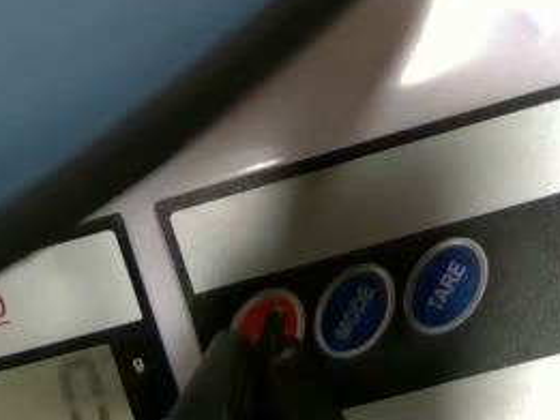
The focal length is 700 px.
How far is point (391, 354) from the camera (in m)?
0.11
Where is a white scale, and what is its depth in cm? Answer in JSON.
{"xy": [415, 198], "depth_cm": 10.4}
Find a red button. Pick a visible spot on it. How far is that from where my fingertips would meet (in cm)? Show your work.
Where the fingertips would meet: pixel (259, 367), depth ≈ 9.5 cm
Red button: pixel (271, 301), depth ≈ 10.7 cm
Ahead = object depth - fingertip depth = 10.7 - 9.5 = 1.2 cm
Right of the fingertips ≈ 0.2 cm
Down from the fingertips ≈ -0.6 cm
Distance = √(ahead² + right² + down²) = √(1.2² + 0.2² + (-0.6)²) = 1.4 cm
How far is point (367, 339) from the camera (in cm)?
10.6
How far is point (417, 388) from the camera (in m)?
0.11
